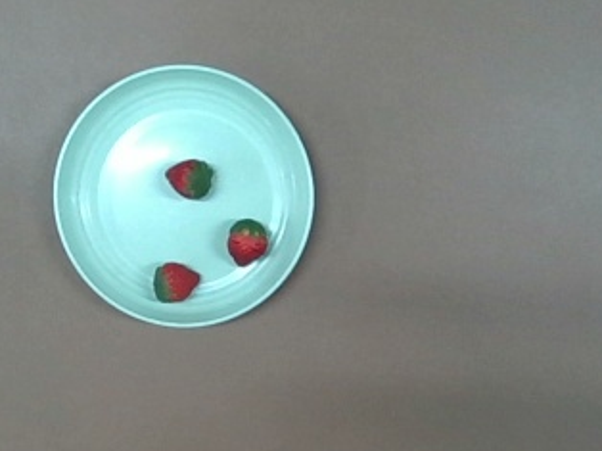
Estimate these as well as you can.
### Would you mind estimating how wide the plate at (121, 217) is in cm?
19.9 cm

